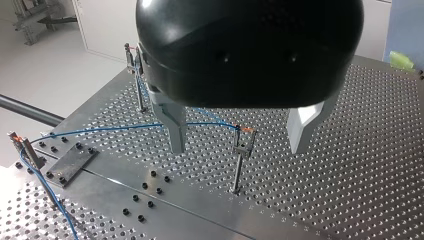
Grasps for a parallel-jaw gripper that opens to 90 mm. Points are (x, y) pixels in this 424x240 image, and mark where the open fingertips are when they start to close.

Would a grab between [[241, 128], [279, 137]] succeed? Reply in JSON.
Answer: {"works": false, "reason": "slips"}

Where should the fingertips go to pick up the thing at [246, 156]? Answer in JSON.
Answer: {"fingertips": [[226, 139], [260, 145]]}

